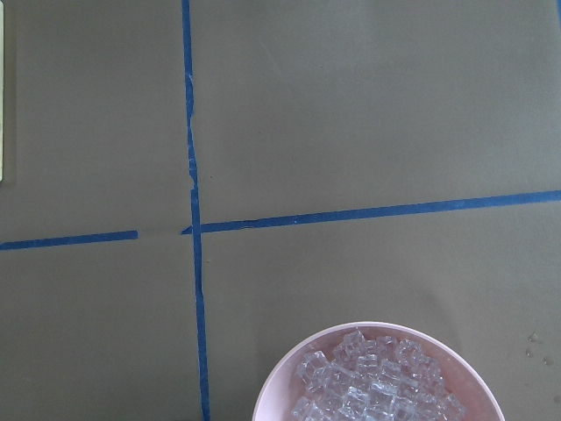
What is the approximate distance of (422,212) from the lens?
1.372 ft

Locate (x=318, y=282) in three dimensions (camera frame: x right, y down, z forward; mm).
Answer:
(39, 78, 432)

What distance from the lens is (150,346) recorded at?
0.46m

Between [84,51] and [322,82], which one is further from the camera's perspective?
[84,51]

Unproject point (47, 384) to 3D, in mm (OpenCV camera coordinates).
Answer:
(-278, 209, 481)

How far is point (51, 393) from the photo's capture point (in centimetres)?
47.9

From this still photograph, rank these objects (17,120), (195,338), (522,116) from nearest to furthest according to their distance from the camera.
(522,116), (195,338), (17,120)

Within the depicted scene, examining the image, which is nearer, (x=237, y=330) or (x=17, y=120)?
(x=237, y=330)

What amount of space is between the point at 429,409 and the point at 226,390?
0.21m

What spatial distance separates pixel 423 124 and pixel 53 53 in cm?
46.3

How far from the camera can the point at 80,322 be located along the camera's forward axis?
0.48 m

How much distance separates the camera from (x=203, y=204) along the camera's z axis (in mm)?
462

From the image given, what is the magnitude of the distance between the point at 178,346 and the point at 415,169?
0.32 m

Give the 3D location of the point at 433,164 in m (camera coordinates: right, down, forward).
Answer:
(0.157, -0.046, 0.420)

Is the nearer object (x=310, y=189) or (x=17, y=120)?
(x=310, y=189)

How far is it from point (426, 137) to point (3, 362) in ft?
1.84

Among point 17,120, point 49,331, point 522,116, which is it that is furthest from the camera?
point 17,120

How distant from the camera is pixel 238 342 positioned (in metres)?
0.44

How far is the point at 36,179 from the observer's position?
50.5cm

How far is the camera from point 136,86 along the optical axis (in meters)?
0.49

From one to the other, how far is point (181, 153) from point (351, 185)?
198 millimetres

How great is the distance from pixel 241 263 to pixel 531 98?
0.34 meters

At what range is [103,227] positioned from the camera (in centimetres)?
48.3
